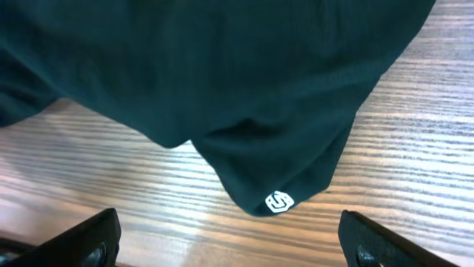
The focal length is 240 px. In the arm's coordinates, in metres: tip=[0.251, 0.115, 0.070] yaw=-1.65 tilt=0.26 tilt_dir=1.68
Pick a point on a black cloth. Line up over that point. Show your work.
Black cloth: pixel (242, 76)
Where the gripper would land: (260, 146)
Offset right in the picture ≈ -0.013 m
Offset up in the picture ≈ 0.041 m
Picture right, in the arm's axes = (cos(yaw), sin(yaw)) = (cos(-1.65), sin(-1.65)) = (-0.079, -0.997)
Picture up, in the arm's axes = (-sin(yaw), cos(yaw)) = (0.997, -0.079)
Move = offset right × picture right + offset up × picture up = -0.013 × (-0.079, -0.997) + 0.041 × (0.997, -0.079) = (0.042, 0.010) m
Goal = tip + move = (0.251, 0.115) + (0.042, 0.010) = (0.293, 0.125) m
Length of the move = √(0.042² + 0.010²) = 0.043 m
Lined up before moving (within 0.02 m)? 0.043 ≥ 0.02, so no
